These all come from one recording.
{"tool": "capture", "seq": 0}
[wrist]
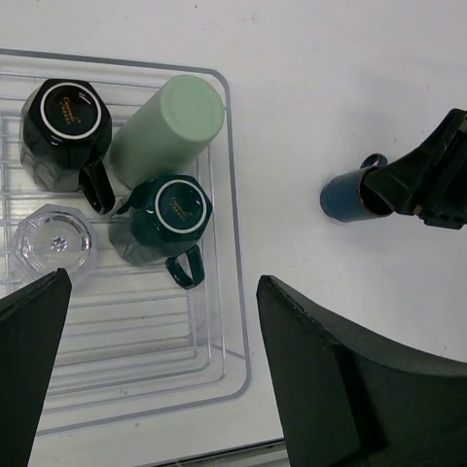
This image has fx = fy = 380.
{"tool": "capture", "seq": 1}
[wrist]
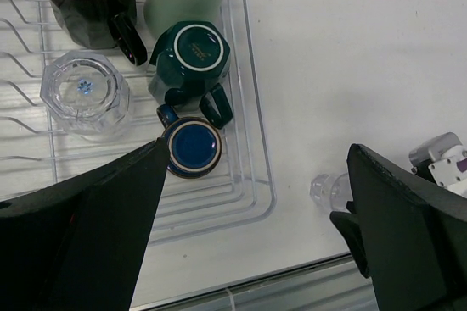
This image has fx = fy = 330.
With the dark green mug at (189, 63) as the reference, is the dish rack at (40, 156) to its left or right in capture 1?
Left
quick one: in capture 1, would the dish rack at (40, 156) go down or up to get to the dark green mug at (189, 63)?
Up
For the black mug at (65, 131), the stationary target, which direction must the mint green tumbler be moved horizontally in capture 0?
Left
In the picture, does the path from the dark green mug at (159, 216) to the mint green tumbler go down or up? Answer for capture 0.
Up
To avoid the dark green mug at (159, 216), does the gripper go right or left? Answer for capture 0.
Right
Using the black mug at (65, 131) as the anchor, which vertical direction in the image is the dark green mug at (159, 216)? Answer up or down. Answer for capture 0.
Down
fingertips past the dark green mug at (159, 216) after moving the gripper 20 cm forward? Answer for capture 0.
Yes
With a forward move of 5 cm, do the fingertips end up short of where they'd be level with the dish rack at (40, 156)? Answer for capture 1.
Yes
